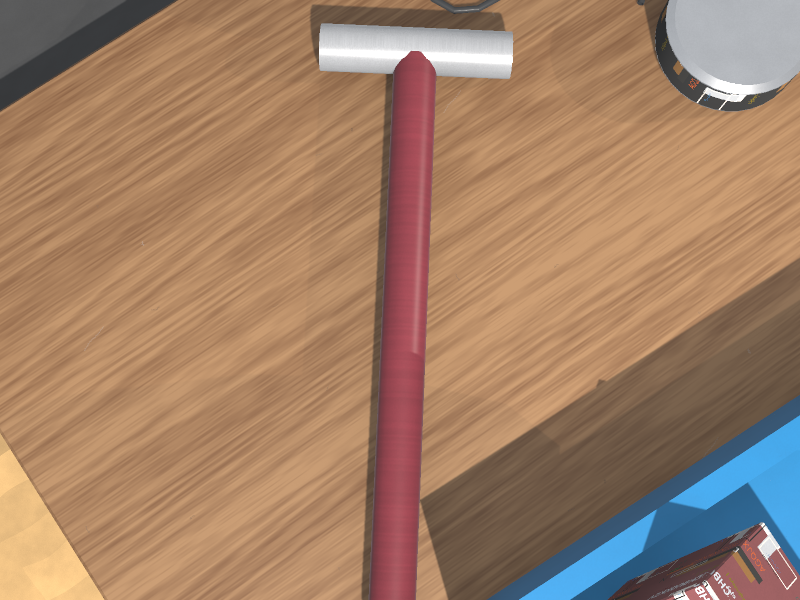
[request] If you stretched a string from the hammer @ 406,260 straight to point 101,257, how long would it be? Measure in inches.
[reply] 6.9 inches.
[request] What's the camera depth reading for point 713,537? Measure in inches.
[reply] 23.7 inches.
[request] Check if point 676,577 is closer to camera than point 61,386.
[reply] Yes.
